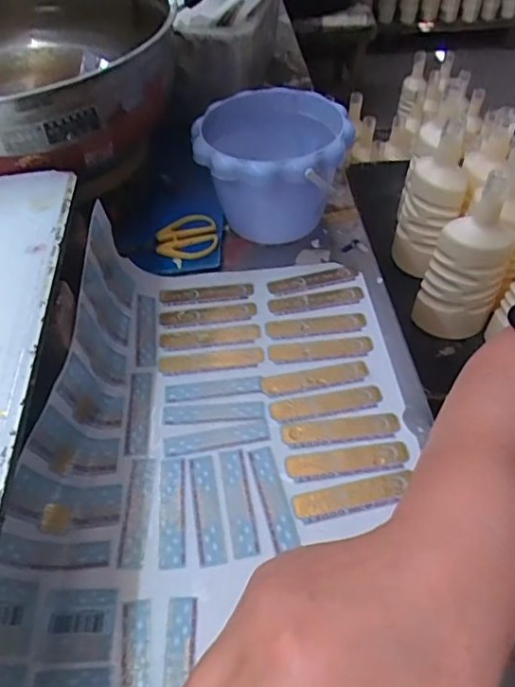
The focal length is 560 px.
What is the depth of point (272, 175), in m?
0.54
